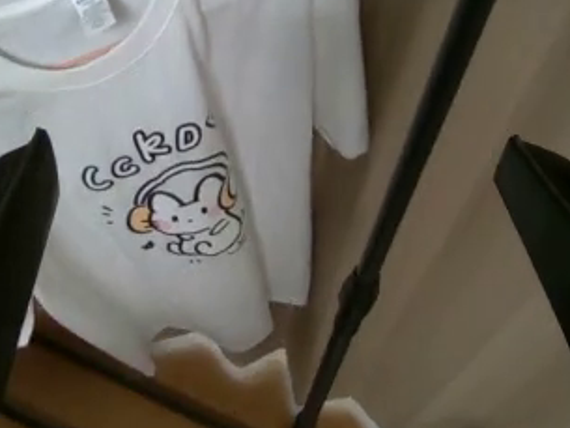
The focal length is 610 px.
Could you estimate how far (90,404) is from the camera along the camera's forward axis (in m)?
1.25

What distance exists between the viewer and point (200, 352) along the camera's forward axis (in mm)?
1354

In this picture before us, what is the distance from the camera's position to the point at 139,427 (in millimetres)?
1233

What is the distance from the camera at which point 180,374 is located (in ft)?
4.32
